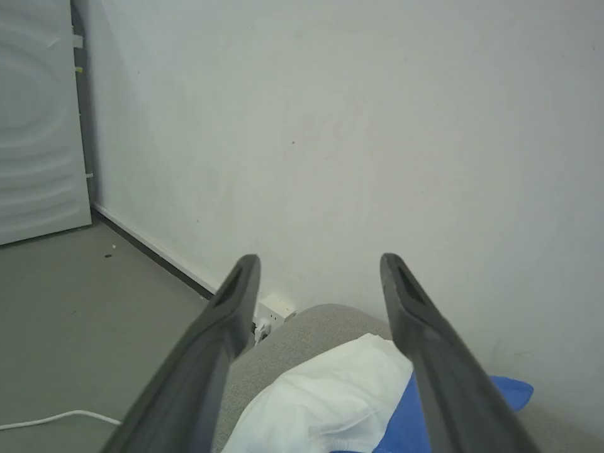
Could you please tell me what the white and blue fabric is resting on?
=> a grey rounded surface
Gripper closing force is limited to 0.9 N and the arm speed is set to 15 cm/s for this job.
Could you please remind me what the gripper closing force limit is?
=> The gripper closing force is limited to 0.9 N.
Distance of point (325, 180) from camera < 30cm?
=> No.
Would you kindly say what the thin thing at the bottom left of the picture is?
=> a white cable
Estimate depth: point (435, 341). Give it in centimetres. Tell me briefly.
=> About 7.0cm from the camera.
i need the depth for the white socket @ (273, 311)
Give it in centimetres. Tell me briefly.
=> That's 83.6cm.
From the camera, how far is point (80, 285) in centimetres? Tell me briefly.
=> I'd say 103.6cm.
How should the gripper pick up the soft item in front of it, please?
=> pinch a fold and lift gently
